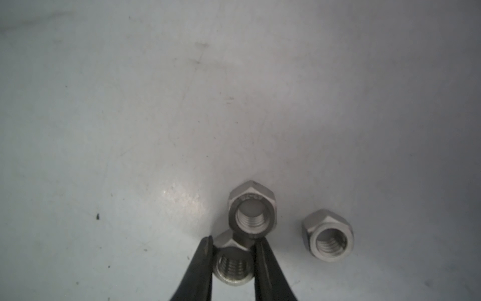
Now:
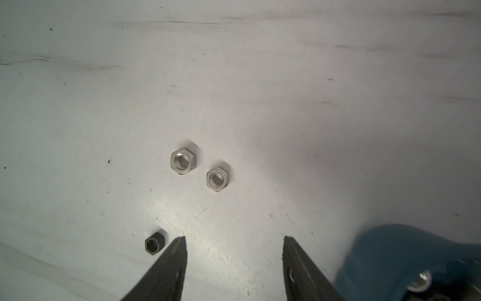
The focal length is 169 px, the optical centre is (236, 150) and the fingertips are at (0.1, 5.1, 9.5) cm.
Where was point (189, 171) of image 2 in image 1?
[269, 230]
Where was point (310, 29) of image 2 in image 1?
out of view
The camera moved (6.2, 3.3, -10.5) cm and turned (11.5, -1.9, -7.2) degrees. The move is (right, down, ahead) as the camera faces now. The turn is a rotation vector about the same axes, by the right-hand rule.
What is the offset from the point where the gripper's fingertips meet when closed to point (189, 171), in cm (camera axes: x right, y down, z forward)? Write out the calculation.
In image 1: (269, 230)
Lens distortion: small
With the camera's turn undone = (269, 230) rotated by (-11.5, 1.9, 7.2) degrees = (266, 282)
Parallax in y = 282 − 171 = 111 px
Pixels from centre = 282 − 150 = 132 px
Depth = (focal length × move down − pixels from centre × move ahead) ÷ parallax = (169 × 3.3 − 132 × (-10.5)) ÷ 111 = (557.7 − (-1386)) ÷ 111 = 1943.7 ÷ 111 = 17.5 cm
Right of the camera = (x − centre x) × depth ÷ focal length = (189 − 236) × 17.5 ÷ 169 = -4.9 cm
Down from the camera = (y − centre y) × depth ÷ focal length = (171 − 150) × 17.5 ÷ 169 = 2.2 cm
From the fingertips = (right, down, depth) − fingertips = (-4.9, 2.2, 17.5) − (0.1, 5.1, 9.5) = (-5.0, -2.9, 8.0) cm
Is that point where the fingertips would close? no
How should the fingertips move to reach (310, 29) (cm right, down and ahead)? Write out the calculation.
In image 1: out of view, so can't triangulate
Depth ≈ 16.8 cm
Right of the camera ≈ 7.4 cm
Down from the camera ≈ -11.3 cm
From the fingertips = (right, down, depth) − fingertips = (7.4, -11.3, 16.8) − (0.1, 5.1, 9.5) = (7.3, -16.4, 7.3) cm
Is that point where the fingertips would close? no
